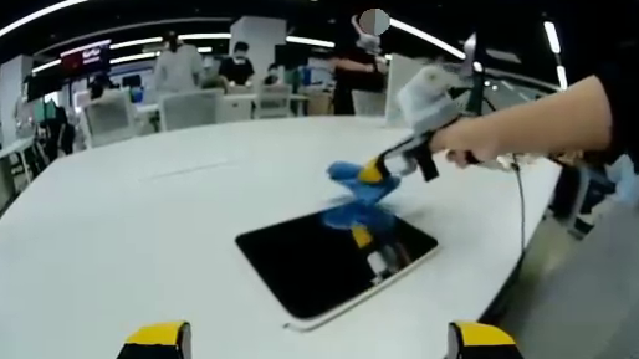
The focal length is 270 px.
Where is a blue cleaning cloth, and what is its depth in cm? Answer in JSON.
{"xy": [343, 172], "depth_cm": 40.5}
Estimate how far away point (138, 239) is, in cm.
30.9
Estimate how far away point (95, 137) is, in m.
1.535
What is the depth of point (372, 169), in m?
0.377
